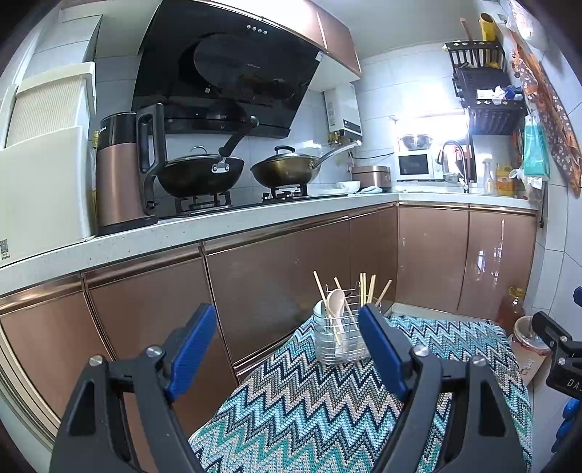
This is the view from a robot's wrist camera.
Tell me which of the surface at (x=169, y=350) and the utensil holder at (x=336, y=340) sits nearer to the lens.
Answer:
surface at (x=169, y=350)
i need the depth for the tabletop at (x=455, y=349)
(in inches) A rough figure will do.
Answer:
15
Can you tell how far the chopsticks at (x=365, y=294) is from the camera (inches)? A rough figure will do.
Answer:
19
